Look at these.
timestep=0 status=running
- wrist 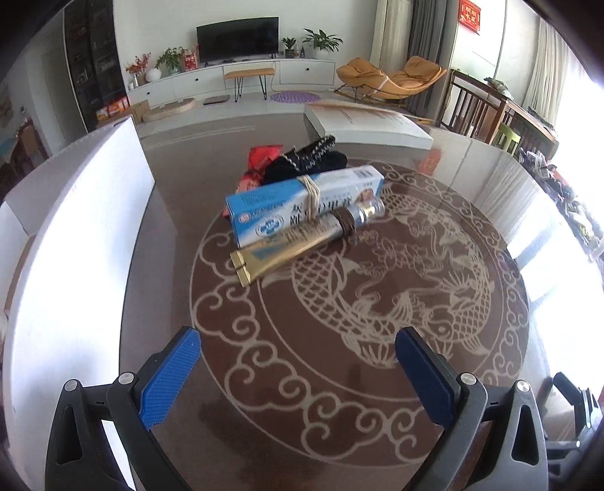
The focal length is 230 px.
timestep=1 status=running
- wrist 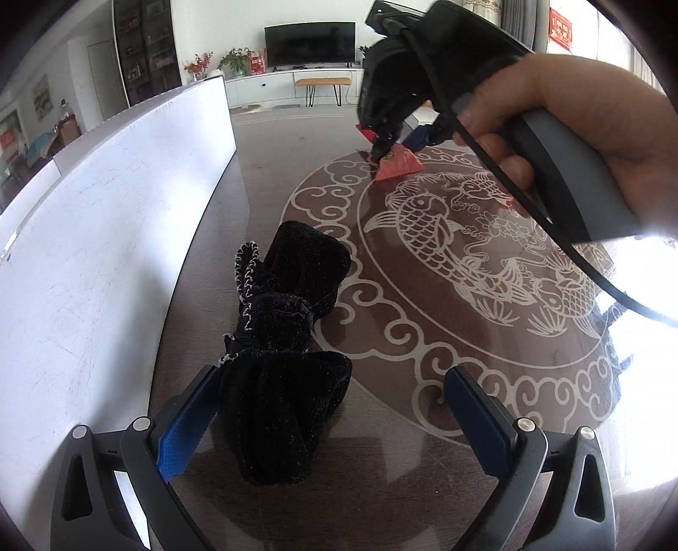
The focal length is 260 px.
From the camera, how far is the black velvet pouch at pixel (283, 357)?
approximately 7.9 centimeters
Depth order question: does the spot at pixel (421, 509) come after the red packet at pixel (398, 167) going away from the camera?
nope
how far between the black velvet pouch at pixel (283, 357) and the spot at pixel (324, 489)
approximately 6.1 centimeters
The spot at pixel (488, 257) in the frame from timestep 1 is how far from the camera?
approximately 15.9 centimeters
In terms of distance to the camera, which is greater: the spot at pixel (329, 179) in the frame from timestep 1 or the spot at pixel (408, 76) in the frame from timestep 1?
the spot at pixel (329, 179) in the frame from timestep 1
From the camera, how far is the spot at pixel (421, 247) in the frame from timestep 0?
approximately 20.1 centimeters
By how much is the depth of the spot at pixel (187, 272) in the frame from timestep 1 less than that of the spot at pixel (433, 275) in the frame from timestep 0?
3.2 centimeters
